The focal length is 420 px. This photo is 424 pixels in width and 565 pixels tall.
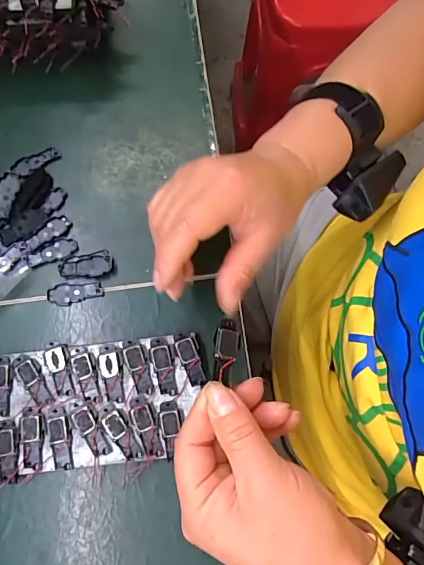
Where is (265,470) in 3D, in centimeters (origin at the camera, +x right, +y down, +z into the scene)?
(2.5, 8.9, 19.4)

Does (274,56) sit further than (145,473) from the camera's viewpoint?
Yes

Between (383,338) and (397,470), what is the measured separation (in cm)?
9.7

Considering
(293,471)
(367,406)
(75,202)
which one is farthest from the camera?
(75,202)

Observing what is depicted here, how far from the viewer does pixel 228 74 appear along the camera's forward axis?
52.80 inches

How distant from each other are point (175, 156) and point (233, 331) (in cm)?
17.3

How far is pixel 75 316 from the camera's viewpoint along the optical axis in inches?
11.92

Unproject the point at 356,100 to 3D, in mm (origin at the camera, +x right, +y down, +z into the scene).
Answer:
(104, -130, 300)

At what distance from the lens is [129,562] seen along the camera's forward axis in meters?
0.25

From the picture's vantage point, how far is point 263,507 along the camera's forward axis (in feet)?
0.61

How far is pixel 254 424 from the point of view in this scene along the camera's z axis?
20.9cm

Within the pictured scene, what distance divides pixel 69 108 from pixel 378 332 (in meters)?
0.30

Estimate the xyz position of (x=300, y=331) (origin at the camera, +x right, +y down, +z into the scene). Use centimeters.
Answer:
(8.4, 4.7, 39.6)

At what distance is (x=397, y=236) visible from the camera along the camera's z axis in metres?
0.28

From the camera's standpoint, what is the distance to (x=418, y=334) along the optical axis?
0.24 m

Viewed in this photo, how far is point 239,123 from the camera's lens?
3.510 feet

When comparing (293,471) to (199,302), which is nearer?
(293,471)

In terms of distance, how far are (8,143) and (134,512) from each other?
0.29 m

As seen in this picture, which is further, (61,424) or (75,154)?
(75,154)

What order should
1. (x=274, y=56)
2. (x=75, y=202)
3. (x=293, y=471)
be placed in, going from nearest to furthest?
(x=293, y=471), (x=75, y=202), (x=274, y=56)

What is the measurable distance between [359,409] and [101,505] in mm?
189

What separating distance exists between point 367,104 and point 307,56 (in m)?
0.59

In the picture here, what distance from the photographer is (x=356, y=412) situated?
30.5cm
